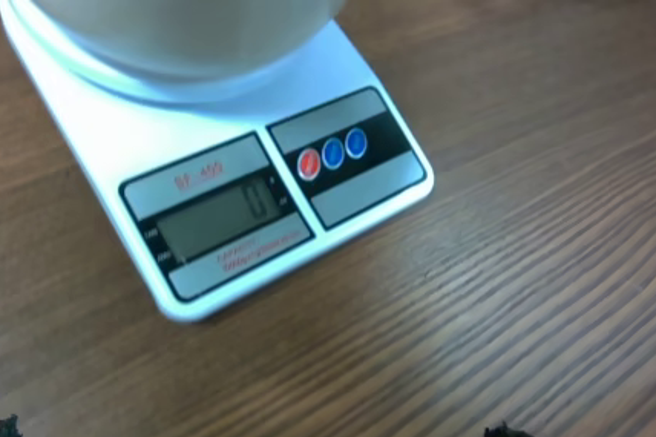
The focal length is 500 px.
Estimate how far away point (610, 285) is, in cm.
27.7
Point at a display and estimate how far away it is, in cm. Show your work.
Pixel: (239, 207)
Opposite edges: (168, 242), (270, 193)
Apparent size = √((270 − 168)² + (242 − 193)²) = 113 px
Real size ≈ 5.0 cm
Depth = focal length × real size / apparent size = 500 × 5.0 / 113 = 22.1 cm
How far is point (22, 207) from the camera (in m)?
0.211
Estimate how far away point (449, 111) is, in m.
0.291
